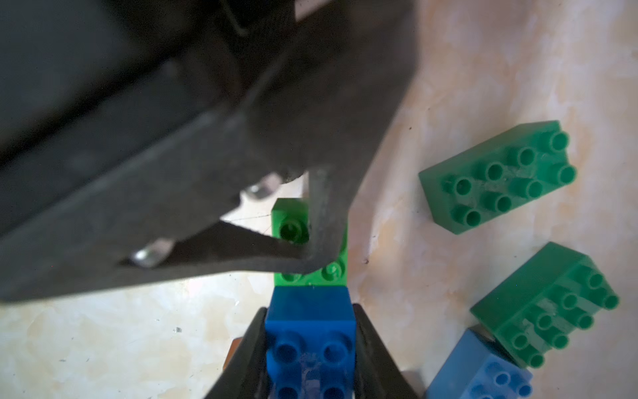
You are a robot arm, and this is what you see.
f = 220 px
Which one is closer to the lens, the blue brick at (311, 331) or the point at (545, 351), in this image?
The blue brick at (311, 331) sits closer.

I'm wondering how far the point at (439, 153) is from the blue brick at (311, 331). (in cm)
My estimate is 10.9 centimeters.

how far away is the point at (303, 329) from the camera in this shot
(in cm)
7.8 centimeters, roughly.

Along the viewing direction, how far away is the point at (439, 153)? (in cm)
12.6 centimeters from the camera.

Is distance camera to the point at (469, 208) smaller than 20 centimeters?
Yes.

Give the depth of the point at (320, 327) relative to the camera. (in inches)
About 3.1 inches from the camera.

